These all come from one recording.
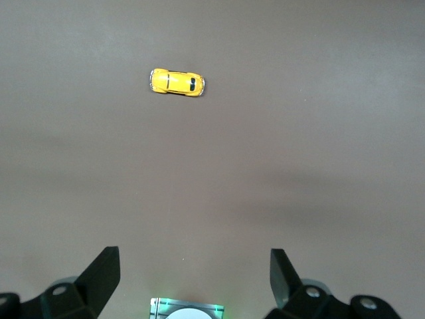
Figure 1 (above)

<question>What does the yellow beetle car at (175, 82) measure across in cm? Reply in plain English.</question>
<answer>The width across the yellow beetle car at (175, 82) works out to 4.2cm.</answer>
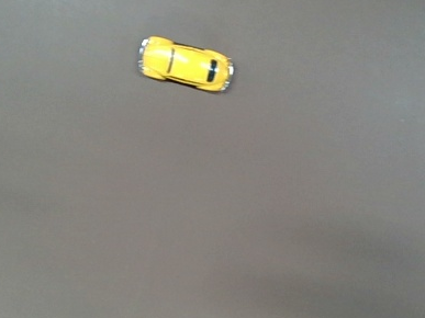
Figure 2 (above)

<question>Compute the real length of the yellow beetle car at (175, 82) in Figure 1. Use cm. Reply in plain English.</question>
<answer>The longest visible dimension of the yellow beetle car at (175, 82) in Figure 1 is 11.3cm.</answer>
